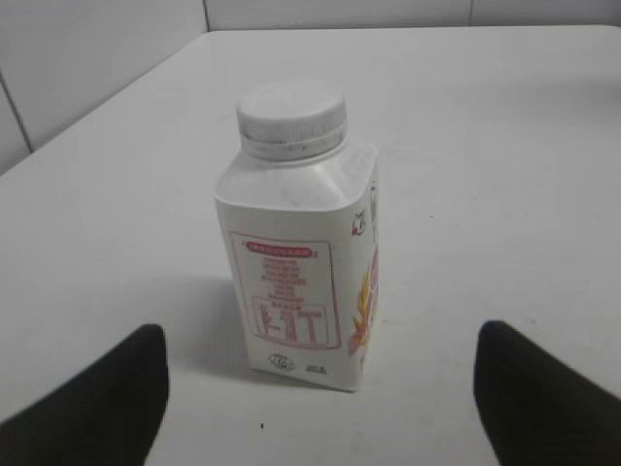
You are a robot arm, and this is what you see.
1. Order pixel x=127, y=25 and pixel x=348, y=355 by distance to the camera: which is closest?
Pixel x=348, y=355.
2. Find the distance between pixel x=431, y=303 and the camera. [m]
Approx. 0.259 metres.
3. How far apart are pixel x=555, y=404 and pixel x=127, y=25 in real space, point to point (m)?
Approx. 0.638 metres.
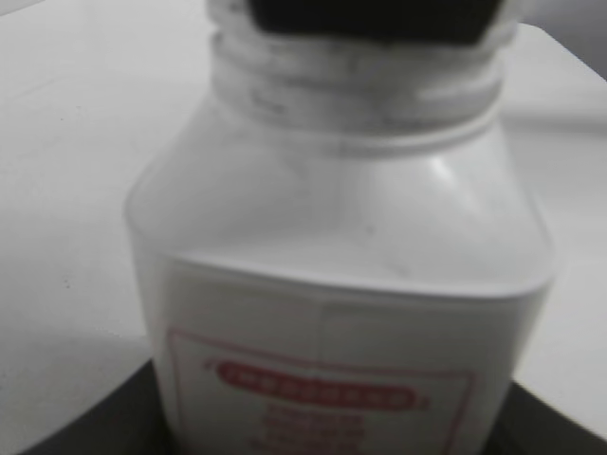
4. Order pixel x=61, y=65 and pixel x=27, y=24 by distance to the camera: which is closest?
Pixel x=61, y=65.
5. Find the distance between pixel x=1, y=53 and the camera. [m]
Approx. 0.363 metres.
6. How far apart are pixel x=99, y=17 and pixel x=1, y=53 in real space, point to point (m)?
Approx. 0.129 metres.
